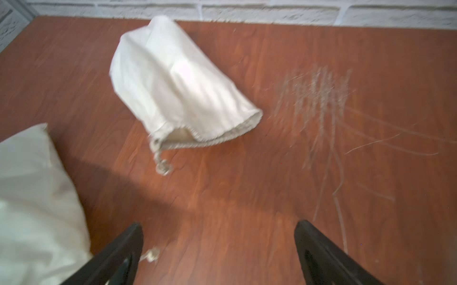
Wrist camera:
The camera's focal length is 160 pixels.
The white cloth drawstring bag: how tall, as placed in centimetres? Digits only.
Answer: 10.6
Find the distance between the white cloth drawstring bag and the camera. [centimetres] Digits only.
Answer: 21.9
